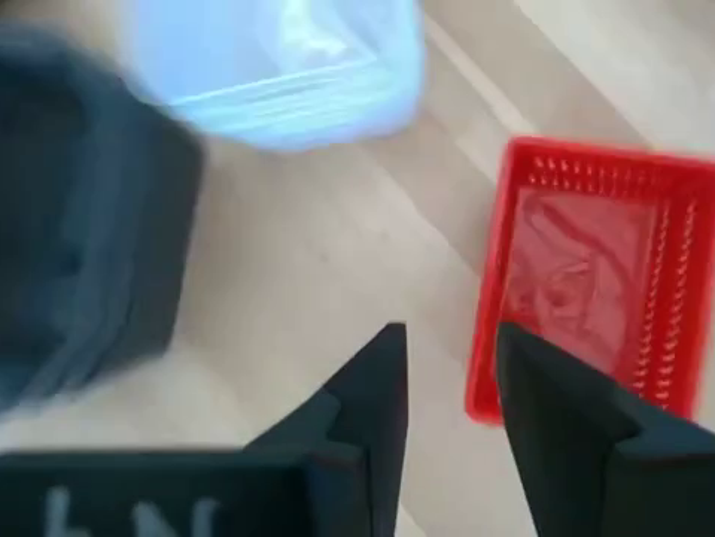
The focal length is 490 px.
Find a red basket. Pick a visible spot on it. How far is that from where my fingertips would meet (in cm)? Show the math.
Where the fingertips would meet: at (446, 351), depth ≈ 10.9 cm
Red basket: at (607, 225), depth ≈ 30.8 cm
Ahead = object depth − fingertip depth = 30.8 − 10.9 = 19.9 cm
Right of the fingertips ≈ 12.1 cm
Down from the fingertips ≈ -4.5 cm
Total distance = √(ahead² + right² + down²) = √(19.9² + 12.1² + (-4.5)²) = 23.7 cm
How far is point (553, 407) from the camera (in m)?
0.07
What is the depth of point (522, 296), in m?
0.31
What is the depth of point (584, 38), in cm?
31.4
